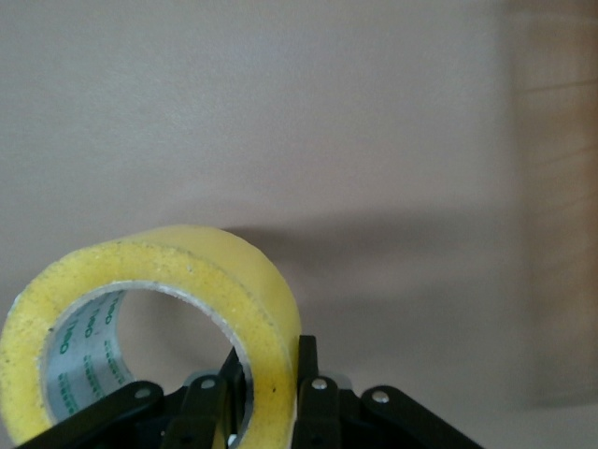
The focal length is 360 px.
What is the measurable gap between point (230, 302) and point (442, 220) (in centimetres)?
17.3

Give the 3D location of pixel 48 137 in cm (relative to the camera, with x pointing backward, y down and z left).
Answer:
(-22.1, -5.5, 15.7)

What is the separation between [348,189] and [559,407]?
0.225m

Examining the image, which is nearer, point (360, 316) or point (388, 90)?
point (388, 90)

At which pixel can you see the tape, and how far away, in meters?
(140, 309), 0.242 meters

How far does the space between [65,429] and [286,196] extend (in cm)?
16.6

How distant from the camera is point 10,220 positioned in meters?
0.228

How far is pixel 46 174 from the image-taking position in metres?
0.225

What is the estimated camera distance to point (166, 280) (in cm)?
11.7

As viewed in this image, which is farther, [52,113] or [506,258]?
[506,258]

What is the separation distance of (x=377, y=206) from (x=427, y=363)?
12.0 cm

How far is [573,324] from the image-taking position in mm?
251

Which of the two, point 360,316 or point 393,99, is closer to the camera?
point 393,99

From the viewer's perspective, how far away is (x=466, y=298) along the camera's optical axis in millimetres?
250

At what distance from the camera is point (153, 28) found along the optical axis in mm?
215

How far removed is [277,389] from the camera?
12.1 cm

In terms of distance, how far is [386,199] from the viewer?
0.781 feet

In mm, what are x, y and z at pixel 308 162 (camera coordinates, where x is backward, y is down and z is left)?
(-232, -41, -5)
